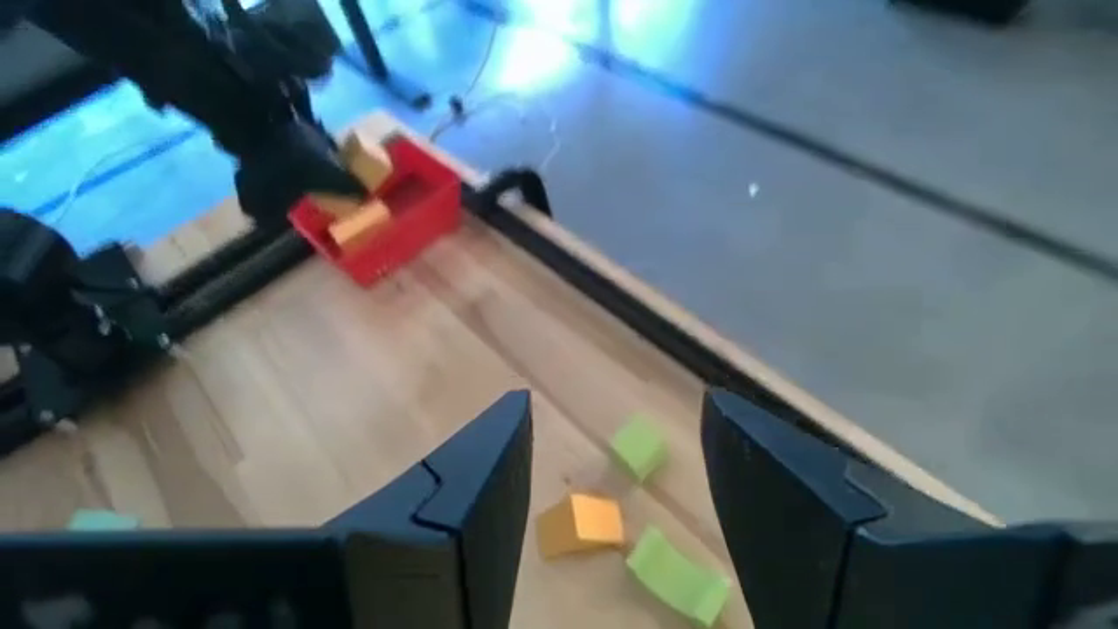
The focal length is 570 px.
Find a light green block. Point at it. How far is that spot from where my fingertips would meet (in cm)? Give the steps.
Where the fingertips would meet: pixel (624, 412), depth ≈ 10.9 cm
Light green block: pixel (638, 444), depth ≈ 39.8 cm
Ahead = object depth - fingertip depth = 39.8 - 10.9 = 28.9 cm
Right of the fingertips ≈ 3.8 cm
Down from the fingertips ≈ 7.2 cm
Straight-line distance = √(ahead² + right² + down²) = √(28.9² + 3.8² + 7.2²) = 30.0 cm
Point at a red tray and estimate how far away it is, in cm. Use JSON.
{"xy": [425, 219], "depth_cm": 57.0}
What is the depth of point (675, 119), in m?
2.106
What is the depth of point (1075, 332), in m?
1.374
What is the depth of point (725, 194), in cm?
183.1
